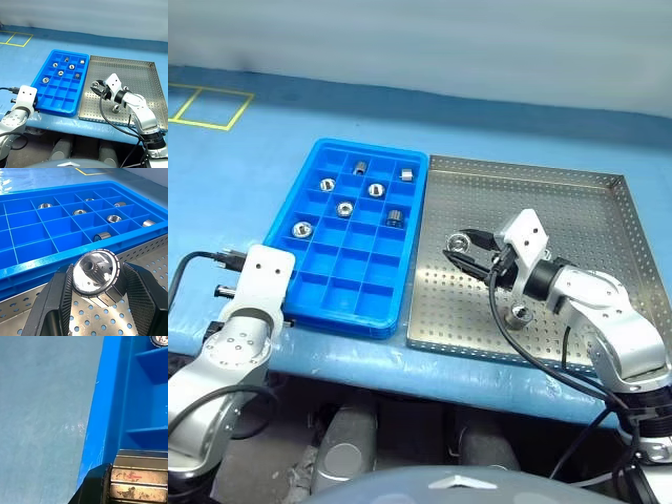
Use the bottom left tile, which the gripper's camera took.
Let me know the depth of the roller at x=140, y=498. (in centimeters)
Maybe 8.2 centimeters.
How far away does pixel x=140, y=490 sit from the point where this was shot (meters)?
The camera is 0.083 meters from pixel x=140, y=490.
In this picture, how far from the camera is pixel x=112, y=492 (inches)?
3.4 inches from the camera.
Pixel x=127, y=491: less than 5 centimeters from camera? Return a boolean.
False
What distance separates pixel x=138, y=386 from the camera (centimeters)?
The depth is 15.1 centimeters.
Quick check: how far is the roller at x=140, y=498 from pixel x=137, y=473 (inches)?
approx 0.4 inches
